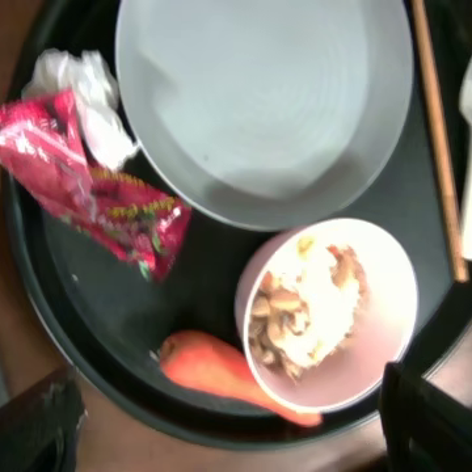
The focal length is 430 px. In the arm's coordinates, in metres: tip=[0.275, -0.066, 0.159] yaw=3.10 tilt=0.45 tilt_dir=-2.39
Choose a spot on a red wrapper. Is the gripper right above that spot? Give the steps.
Red wrapper: at (135, 218)
Spot straight below the gripper: (147, 260)
Error right in the image ≈ -0.005 m
Error up in the image ≈ 0.022 m
Image right, in the arm's axes = (cos(yaw), sin(yaw)) = (cos(3.10), sin(3.10)) = (-0.999, 0.042)
Image up, in the arm's axes = (-sin(yaw), cos(yaw)) = (-0.042, -0.999)
Move = error right × image right + error up × image up = -0.005 × (-0.999, 0.042) + 0.022 × (-0.042, -0.999) = (0.004, -0.022) m
Target = tip + move = (0.275, -0.066) + (0.004, -0.022) = (0.279, -0.088) m
Distance to move = √(0.004² + (-0.022)²) = 0.022 m
Lined up (within 0.02 m)? 0.022 ≥ 0.02, so no
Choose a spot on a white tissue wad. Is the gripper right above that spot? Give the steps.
White tissue wad: at (66, 71)
Spot straight below the gripper: (147, 260)
Error right in the image ≈ -0.038 m
Error up in the image ≈ 0.093 m
Image right, in the arm's axes = (cos(yaw), sin(yaw)) = (cos(3.10), sin(3.10)) = (-0.999, 0.042)
Image up, in the arm's axes = (-sin(yaw), cos(yaw)) = (-0.042, -0.999)
Move = error right × image right + error up × image up = -0.038 × (-0.999, 0.042) + 0.093 × (-0.042, -0.999) = (0.034, -0.095) m
Target = tip + move = (0.275, -0.066) + (0.034, -0.095) = (0.309, -0.161) m
Distance to move = √(0.034² + (-0.095)²) = 0.101 m
Lined up (within 0.02 m)? 0.101 ≥ 0.02, so no
